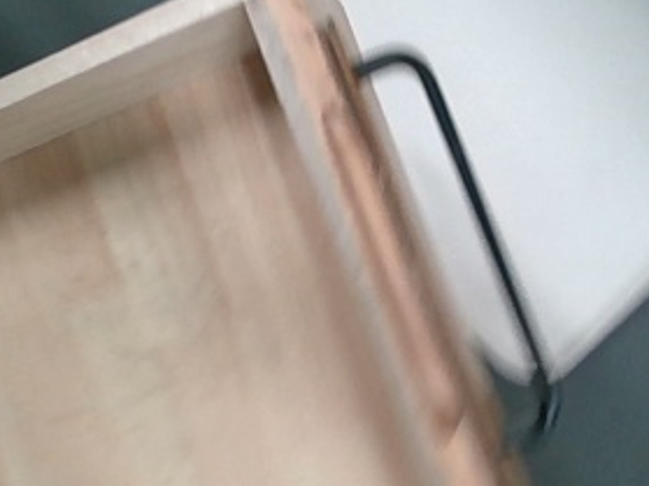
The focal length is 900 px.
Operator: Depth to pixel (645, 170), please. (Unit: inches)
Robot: 23.1 in
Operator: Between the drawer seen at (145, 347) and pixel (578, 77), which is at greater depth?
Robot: pixel (578, 77)
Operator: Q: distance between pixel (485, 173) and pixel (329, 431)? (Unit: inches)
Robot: 11.2 in
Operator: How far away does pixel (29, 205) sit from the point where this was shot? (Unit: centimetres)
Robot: 40.4 cm
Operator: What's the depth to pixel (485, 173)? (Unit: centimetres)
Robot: 60.9 cm
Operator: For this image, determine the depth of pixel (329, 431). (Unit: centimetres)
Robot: 37.7 cm
